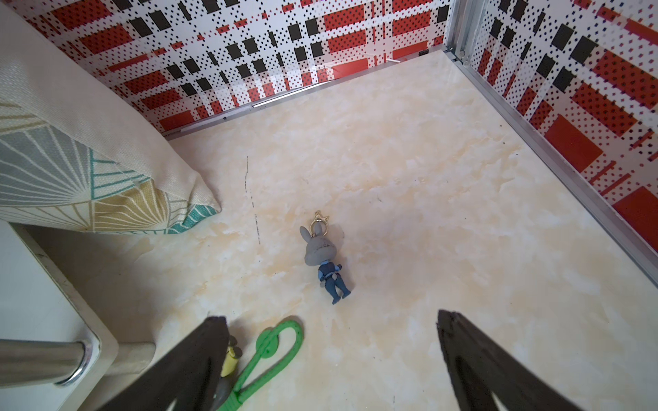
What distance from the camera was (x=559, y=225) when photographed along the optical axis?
233mm

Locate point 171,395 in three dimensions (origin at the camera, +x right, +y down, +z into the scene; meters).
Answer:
(-0.046, 0.052, 0.066)

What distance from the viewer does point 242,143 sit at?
0.39m

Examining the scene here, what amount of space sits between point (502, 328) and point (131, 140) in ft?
1.30

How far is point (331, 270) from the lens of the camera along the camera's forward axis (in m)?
0.24

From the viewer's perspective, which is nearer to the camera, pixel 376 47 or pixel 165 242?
pixel 165 242

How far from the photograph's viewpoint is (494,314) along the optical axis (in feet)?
0.68

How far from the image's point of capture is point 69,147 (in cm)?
19.6

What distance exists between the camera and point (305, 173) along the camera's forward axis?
33.0 cm

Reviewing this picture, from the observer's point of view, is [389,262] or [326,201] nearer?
[389,262]

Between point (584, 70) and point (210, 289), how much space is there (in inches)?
19.83

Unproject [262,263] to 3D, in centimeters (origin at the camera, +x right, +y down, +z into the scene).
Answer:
(-8.2, 6.8, 27.4)

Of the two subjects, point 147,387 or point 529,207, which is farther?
point 529,207

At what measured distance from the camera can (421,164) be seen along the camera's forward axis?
301 mm

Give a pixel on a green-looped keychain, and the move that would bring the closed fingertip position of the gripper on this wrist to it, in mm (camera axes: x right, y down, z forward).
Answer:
[277, 341], offset (-54, 78, 133)

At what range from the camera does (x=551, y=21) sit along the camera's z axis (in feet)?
0.96

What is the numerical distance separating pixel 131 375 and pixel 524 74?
61.8 centimetres

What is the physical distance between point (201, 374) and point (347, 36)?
47.9 cm
